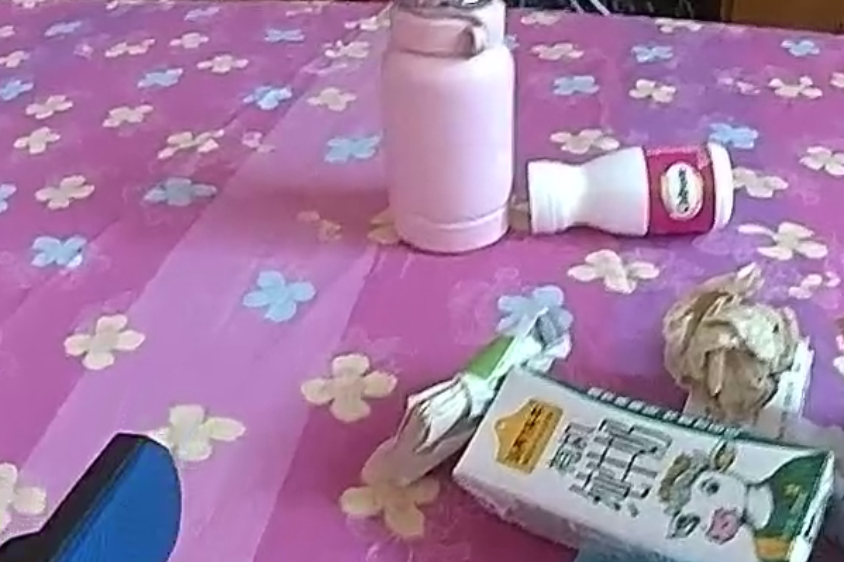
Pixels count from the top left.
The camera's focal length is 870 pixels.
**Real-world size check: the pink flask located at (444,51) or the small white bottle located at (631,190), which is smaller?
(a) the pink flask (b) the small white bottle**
b

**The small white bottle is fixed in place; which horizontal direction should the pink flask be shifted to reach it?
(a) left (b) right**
b

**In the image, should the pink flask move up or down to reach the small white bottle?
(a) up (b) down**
b

